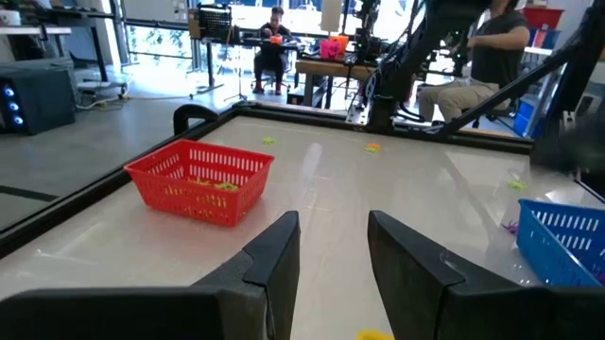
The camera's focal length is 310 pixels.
What's the distance from my viewpoint to the table at pixel 416,203 in inches?
~17.6 inches
Work out which of the point at 526,144 and the point at 558,65 is closer to the camera.
the point at 558,65
How much farther into the scene does the point at 34,15 lie than the point at 53,185 in inches?
~24.1 inches
Camera-to-point at 129,52 range in inches?
~138.8 inches
How far back from the lens is the point at 73,201 in inches?
~14.0 inches
What distance is the point at 119,76 from the camera at in inches?
~129.9 inches
How much is the distance from the point at 73,201 to the table at pixel 416,203 in inches?
~17.5 inches
